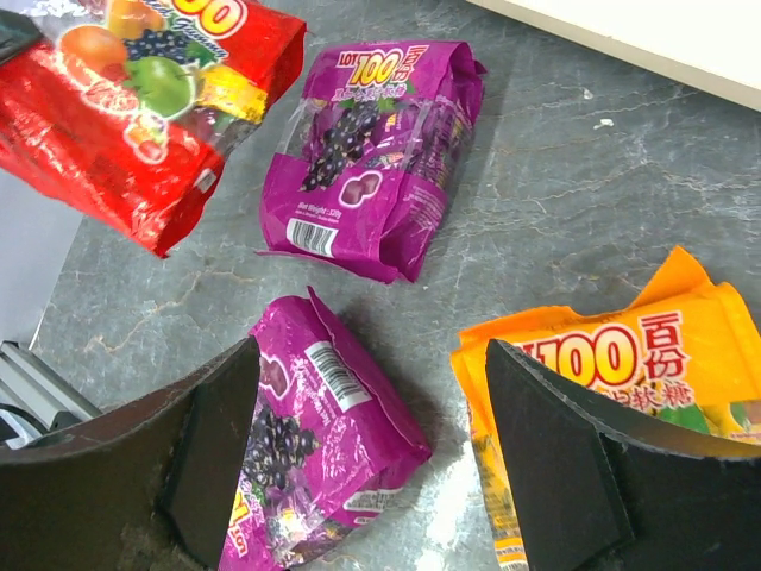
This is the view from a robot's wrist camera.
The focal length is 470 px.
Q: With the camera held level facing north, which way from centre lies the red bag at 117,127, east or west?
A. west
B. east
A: A
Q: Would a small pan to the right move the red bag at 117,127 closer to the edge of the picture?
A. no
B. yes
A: B
